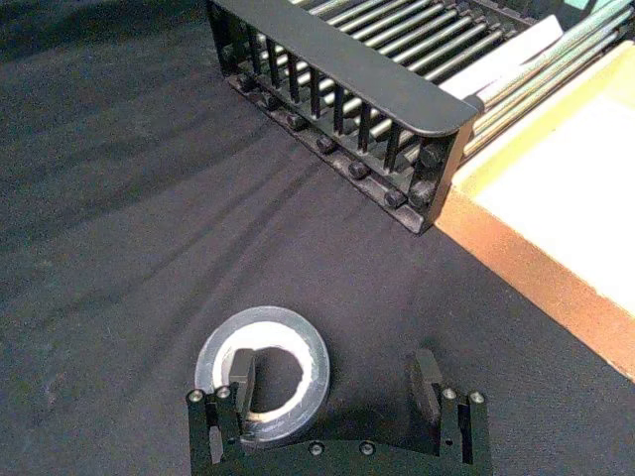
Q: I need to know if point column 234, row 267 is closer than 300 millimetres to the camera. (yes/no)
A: Yes
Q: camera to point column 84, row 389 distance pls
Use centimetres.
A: Estimated at 19.3 centimetres.
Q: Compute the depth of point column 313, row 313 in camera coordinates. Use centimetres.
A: Approximately 21.1 centimetres.
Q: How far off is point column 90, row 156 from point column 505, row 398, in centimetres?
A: The distance is about 30.8 centimetres.
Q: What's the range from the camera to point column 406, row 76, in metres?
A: The depth is 0.181 metres.
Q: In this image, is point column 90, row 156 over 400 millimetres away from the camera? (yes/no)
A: No
